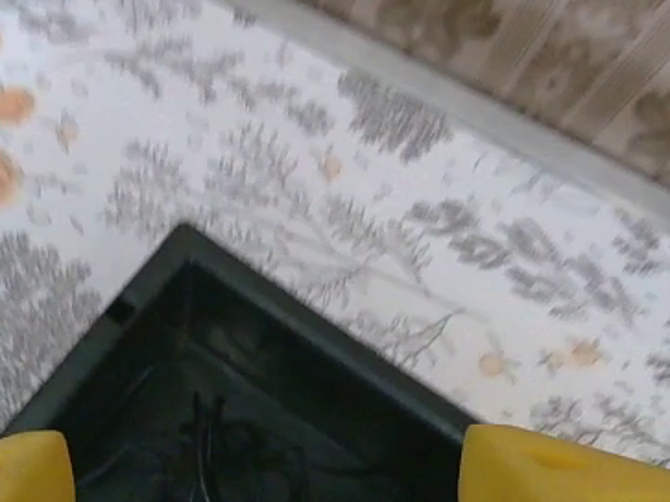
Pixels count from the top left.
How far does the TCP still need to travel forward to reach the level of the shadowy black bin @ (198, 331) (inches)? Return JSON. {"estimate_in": 6.1}
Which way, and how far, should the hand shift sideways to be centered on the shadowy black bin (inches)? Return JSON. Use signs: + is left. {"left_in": 0.9}
